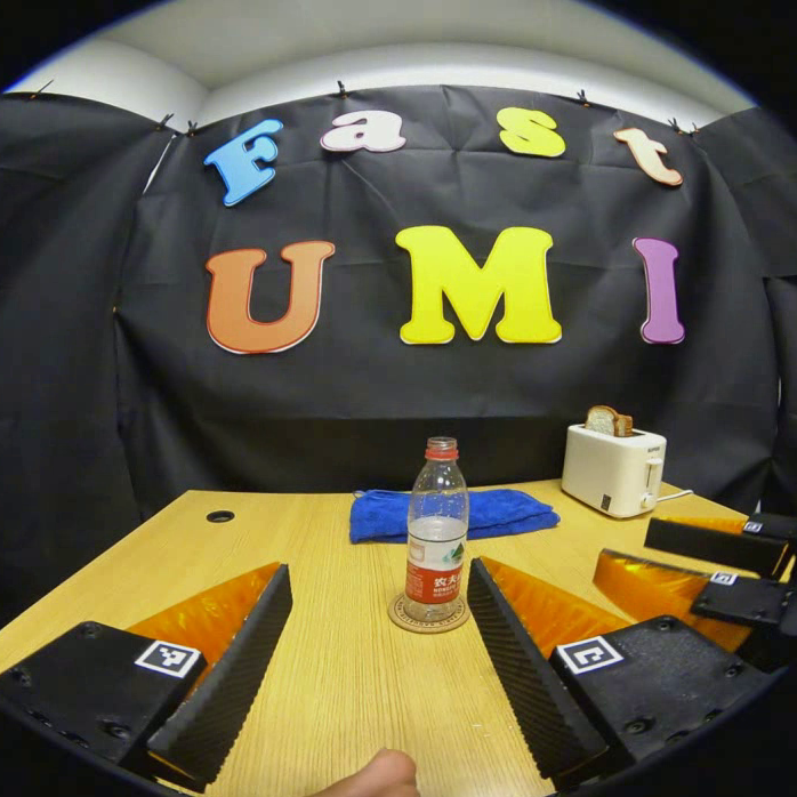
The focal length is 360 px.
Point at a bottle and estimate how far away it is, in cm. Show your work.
Position in the image: (440, 489)
Endpoints: (408, 528), (466, 531)
Size in the image = √((466 - 408)² + (531 - 528)²) = 58 px
Actual size ≈ 5.1 cm
Depth = focal length × actual size / size in the image = 360 × 5.1 / 58 = 31.7 cm
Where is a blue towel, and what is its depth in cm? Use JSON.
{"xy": [506, 512], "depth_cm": 54.4}
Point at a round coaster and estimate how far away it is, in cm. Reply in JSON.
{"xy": [404, 620], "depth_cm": 30.5}
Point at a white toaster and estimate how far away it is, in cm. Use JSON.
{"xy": [612, 464], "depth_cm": 51.7}
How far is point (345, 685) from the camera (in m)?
0.22
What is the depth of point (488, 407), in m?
0.68
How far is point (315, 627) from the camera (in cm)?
29.9
